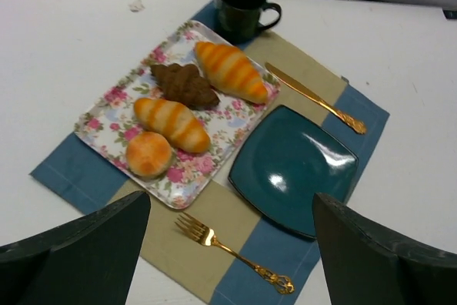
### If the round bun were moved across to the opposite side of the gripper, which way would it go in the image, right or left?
right

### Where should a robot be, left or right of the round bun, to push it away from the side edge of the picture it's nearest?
left

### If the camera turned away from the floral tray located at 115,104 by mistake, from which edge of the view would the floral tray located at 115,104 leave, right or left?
left

